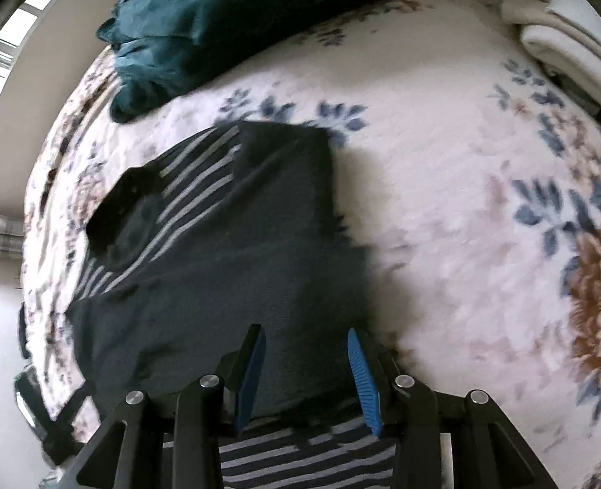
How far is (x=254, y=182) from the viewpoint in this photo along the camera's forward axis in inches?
8.29

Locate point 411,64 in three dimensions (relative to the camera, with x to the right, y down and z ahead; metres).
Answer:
(0.119, -0.202, 0.214)

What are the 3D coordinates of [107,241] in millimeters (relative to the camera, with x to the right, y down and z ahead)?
(-289, -11, 305)

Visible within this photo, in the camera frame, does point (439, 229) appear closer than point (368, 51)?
Yes

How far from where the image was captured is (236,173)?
225 mm

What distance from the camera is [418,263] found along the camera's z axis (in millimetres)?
185

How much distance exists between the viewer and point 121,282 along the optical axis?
0.288 m

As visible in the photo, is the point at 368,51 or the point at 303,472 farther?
the point at 368,51

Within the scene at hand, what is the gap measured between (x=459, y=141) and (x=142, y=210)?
36.5cm

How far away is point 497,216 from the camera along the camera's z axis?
16.8 cm

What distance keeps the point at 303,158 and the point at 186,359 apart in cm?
21.9

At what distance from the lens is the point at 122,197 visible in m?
0.292

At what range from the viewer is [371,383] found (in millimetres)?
74

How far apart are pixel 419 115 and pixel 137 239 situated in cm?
35.3

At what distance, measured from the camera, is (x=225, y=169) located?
248 millimetres

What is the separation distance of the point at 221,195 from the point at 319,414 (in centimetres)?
22.2

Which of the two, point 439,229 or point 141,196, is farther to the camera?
point 141,196

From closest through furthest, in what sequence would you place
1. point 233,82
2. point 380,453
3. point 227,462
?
point 380,453, point 227,462, point 233,82

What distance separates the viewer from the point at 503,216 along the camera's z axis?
6.54 inches

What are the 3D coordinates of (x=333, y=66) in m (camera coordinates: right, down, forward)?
(0.036, -0.206, 0.242)

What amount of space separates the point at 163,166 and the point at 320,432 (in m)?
0.334

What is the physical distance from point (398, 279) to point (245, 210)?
0.453 feet

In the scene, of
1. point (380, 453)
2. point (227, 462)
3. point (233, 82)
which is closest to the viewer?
point (380, 453)
